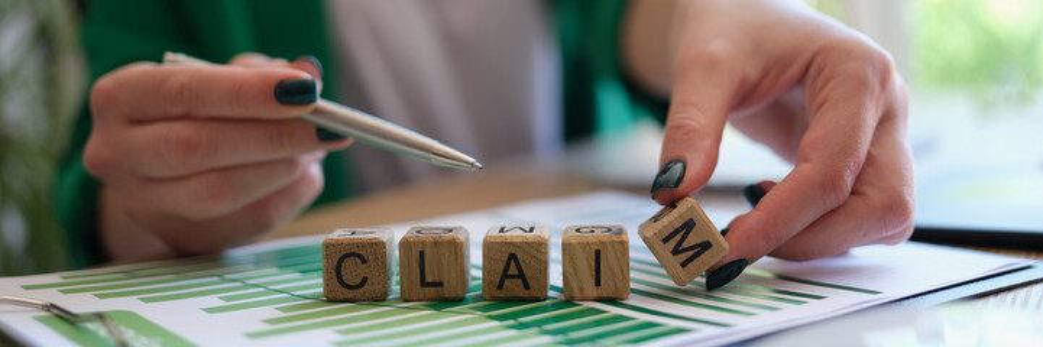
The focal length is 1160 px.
Question: Edge to edge, how wide is the silver pen @ (369, 127)? Use cm. Leave out the unit.
Answer: 1.0

Question: In the real world, how wide is the wooden letter cube @ (683, 240)? Use cm. Leave out the unit.
Answer: 2.2

Question: Give an estimate of the overall length of the silver pen @ (369, 127). Use cm. Leave out the unit.
Answer: 13.0

Question: Estimate the camera's range to the wooden letter cube @ (683, 240). Use cm. Leave out the unit.
Answer: 39.5

